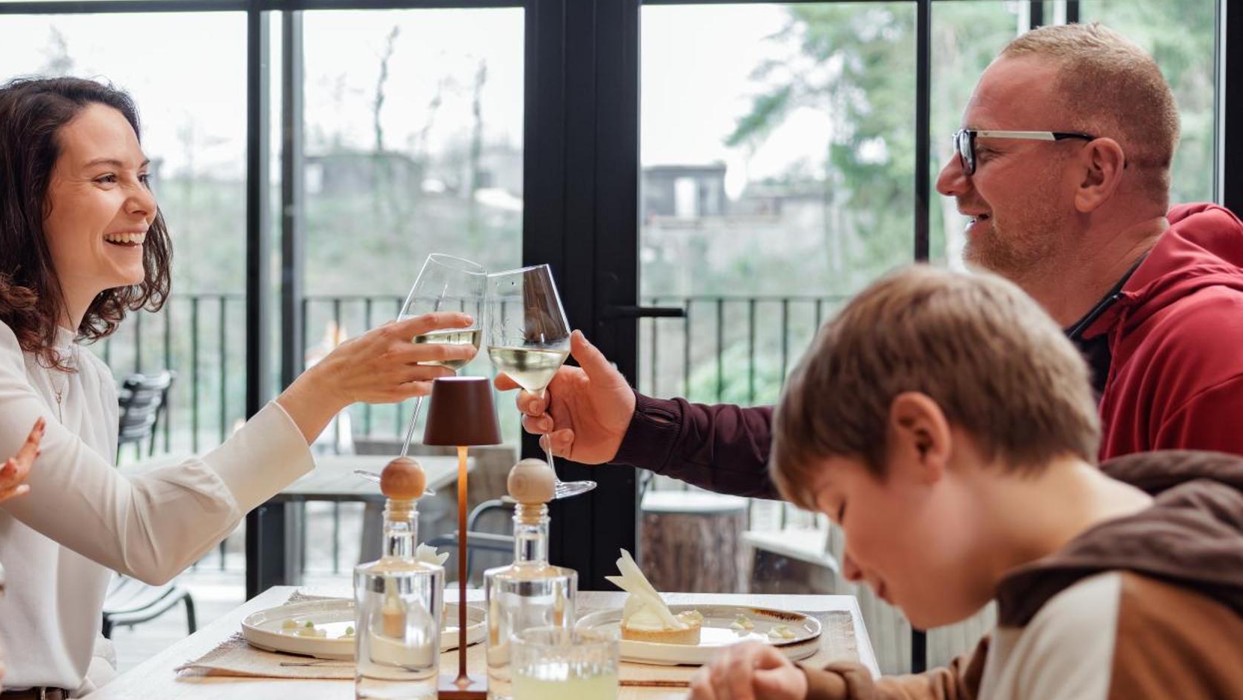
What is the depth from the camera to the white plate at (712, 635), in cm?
176.7
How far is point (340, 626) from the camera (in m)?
1.801
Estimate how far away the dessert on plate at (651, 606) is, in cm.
168.6
